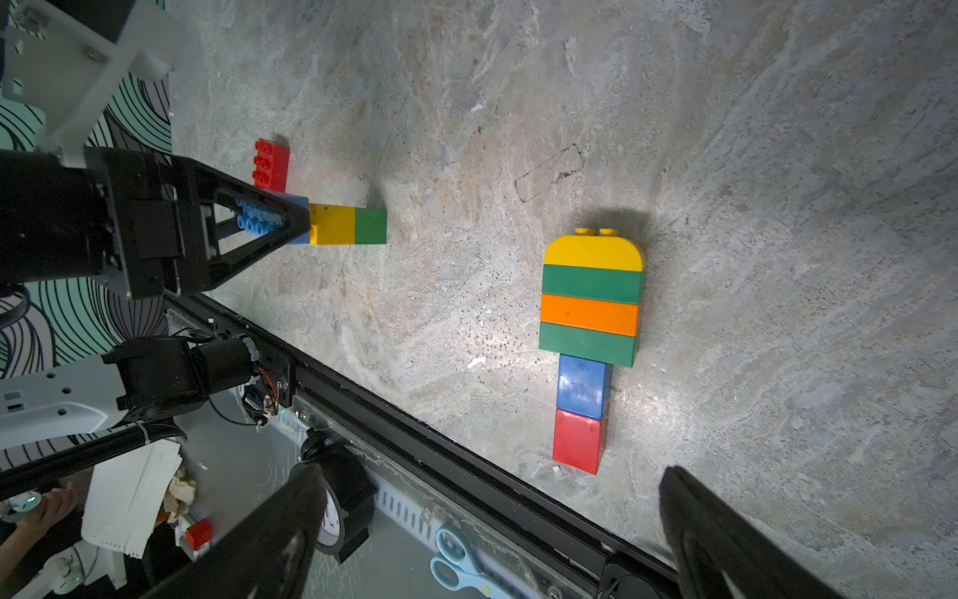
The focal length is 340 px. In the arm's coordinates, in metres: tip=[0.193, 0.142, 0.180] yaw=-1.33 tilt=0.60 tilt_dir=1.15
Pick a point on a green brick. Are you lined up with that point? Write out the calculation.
Green brick: pixel (587, 344)
Spot straight below the gripper: (595, 355)
Offset right in the picture ≈ -0.006 m
Offset up in the picture ≈ 0.007 m
Picture right, in the arm's axes = (cos(yaw), sin(yaw)) = (cos(-1.33), sin(-1.33)) = (0.238, -0.971)
Picture up, in the arm's axes = (-sin(yaw), cos(yaw)) = (0.971, 0.238)
Move = offset right × picture right + offset up × picture up = -0.006 × (0.238, -0.971) + 0.007 × (0.971, 0.238) = (0.005, 0.007) m
Goal = tip + move = (0.193, 0.142) + (0.005, 0.007) = (0.198, 0.149) m
Length of the move = √(0.005² + 0.007²) = 0.009 m
Lined up (within 0.02 m)? 0.009 < 0.02, so yes
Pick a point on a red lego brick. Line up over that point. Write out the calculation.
Red lego brick: pixel (577, 446)
Spot straight below the gripper: (595, 355)
Offset right in the picture ≈ -0.011 m
Offset up in the picture ≈ -0.063 m
Picture right, in the arm's axes = (cos(yaw), sin(yaw)) = (cos(-1.33), sin(-1.33)) = (0.238, -0.971)
Picture up, in the arm's axes = (-sin(yaw), cos(yaw)) = (0.971, 0.238)
Move = offset right × picture right + offset up × picture up = -0.011 × (0.238, -0.971) + (-0.063) × (0.971, 0.238) = (-0.064, -0.004) m
Goal = tip + move = (0.193, 0.142) + (-0.064, -0.004) = (0.129, 0.138) m
Length of the move = √((-0.064)² + (-0.004)²) = 0.064 m
Lined up to begin with (within 0.02 m)? 0.064 ≥ 0.02, so no
